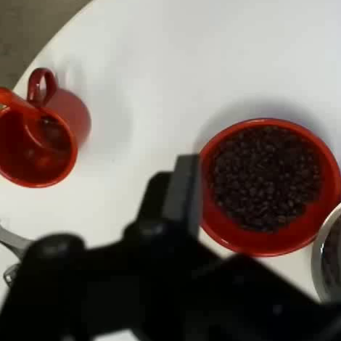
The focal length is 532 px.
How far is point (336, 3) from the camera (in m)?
0.555
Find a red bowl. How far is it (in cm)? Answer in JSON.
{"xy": [262, 241], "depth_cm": 59.1}
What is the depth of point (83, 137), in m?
0.575
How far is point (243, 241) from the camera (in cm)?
58.6
